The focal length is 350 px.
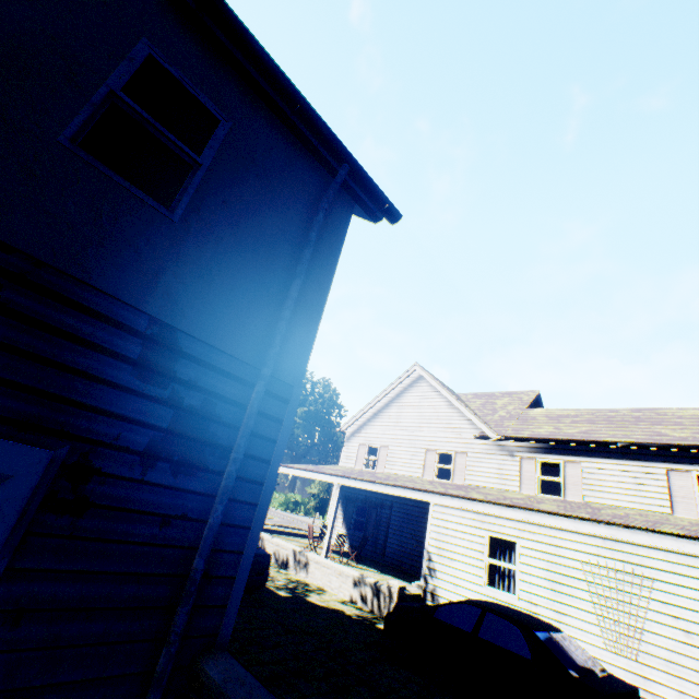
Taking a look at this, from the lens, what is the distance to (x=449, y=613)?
7.48 metres

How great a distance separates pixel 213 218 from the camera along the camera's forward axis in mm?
3846

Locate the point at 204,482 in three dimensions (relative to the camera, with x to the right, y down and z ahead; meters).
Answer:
(-1.42, 1.31, 3.44)

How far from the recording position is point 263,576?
9352 millimetres

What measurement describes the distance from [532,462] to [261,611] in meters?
12.7

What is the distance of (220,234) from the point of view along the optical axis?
153 inches

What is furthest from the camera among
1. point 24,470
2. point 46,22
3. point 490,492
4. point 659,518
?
point 490,492

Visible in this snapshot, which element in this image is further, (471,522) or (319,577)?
(319,577)

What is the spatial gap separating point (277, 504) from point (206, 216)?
71.1 m

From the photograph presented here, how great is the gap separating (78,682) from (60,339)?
8.44 feet

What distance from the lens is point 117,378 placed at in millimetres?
3010

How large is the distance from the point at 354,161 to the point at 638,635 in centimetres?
1196

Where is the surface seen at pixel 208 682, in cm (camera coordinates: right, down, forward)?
(-120, 283, 297)

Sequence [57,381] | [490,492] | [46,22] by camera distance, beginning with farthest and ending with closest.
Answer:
[490,492] → [46,22] → [57,381]

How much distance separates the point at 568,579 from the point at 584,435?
7394mm

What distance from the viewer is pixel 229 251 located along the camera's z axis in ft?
12.9

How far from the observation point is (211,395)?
3.59 meters

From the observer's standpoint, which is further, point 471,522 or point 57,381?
point 471,522

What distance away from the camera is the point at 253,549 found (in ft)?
12.2

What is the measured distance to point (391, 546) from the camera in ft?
60.3

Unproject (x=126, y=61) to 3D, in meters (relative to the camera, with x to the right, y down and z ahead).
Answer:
(-2.15, -2.77, 3.36)

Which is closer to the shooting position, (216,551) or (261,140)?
(216,551)

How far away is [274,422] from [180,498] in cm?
122
